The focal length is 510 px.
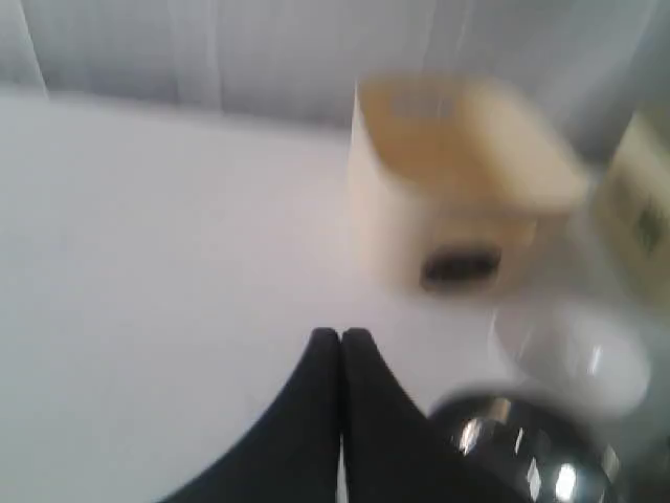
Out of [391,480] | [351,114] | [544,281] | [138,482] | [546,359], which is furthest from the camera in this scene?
[351,114]

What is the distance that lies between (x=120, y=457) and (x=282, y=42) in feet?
1.760

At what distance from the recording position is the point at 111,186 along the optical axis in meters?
0.592

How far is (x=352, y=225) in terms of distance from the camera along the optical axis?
21.65 inches

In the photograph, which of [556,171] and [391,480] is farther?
[556,171]

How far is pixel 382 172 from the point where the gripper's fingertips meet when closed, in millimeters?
327

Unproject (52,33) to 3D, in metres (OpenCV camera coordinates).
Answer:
(-0.389, -0.271, 0.723)

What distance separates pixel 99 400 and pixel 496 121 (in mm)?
474

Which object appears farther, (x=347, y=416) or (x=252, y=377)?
(x=252, y=377)

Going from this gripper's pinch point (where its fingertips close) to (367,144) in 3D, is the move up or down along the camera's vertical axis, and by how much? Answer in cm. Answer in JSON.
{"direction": "up", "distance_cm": 10.7}

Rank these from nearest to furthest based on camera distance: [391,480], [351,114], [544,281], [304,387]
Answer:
[391,480] → [304,387] → [544,281] → [351,114]

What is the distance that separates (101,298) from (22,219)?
14.7cm

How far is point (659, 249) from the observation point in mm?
486

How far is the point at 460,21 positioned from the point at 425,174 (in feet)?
0.668

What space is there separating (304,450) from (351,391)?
0.019 metres

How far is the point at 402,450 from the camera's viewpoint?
2.78 inches

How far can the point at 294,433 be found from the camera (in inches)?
2.95

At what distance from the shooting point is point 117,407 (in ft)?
1.246

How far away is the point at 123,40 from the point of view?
2.359ft

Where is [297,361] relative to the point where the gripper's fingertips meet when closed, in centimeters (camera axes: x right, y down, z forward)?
(-3.1, 8.0, 31.4)

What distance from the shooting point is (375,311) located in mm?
490

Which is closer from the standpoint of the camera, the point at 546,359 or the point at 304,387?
the point at 304,387

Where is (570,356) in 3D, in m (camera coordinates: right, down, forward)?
(0.198, 0.107, 0.434)

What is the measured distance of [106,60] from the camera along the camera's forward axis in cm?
74.1

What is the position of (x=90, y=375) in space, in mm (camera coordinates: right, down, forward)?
(-185, 112, 396)

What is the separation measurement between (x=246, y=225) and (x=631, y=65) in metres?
0.527

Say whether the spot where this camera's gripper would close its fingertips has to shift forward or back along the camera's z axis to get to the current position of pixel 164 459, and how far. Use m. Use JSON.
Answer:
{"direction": "forward", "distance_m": 0.235}
